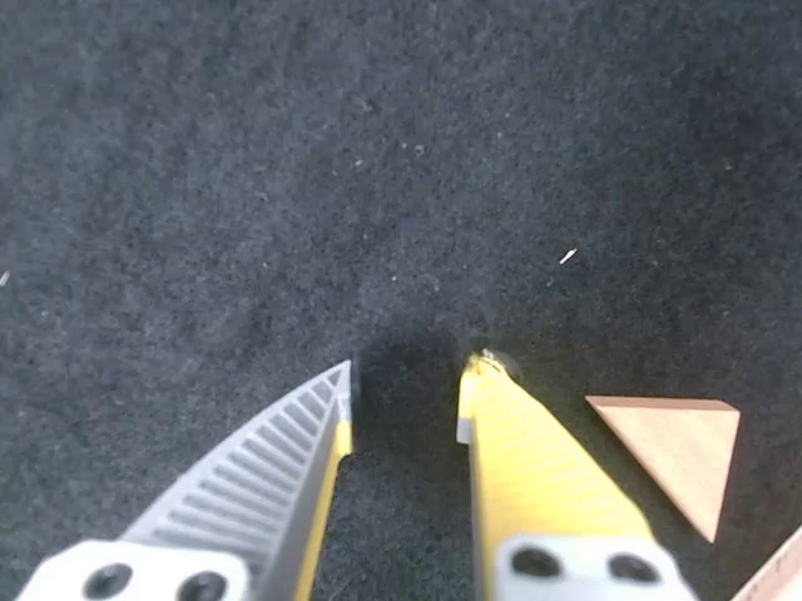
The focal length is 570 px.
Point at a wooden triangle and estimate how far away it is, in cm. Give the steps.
Location: (672, 445)
Opposite edges: (647, 471), (727, 403)
Apparent span = sqrt((727 - 647)^2 + (471 - 403)^2) = 105 px
Actual span ≈ 2.4 cm
Depth = focal length * actual span / apparent span = 570 * 2.4 / 105 = 13.0 cm
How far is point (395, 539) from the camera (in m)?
0.138
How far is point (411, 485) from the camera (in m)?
0.135
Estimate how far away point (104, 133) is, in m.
0.115
